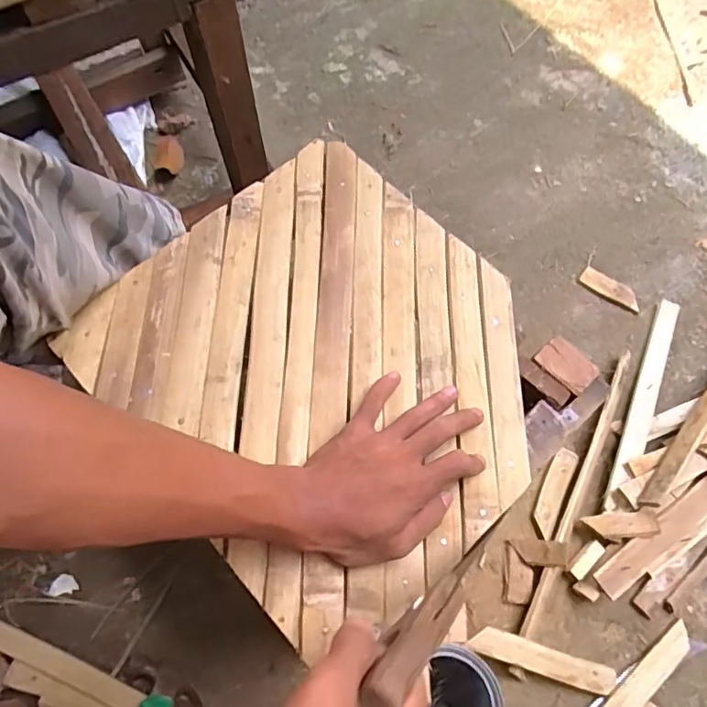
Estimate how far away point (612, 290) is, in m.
0.853
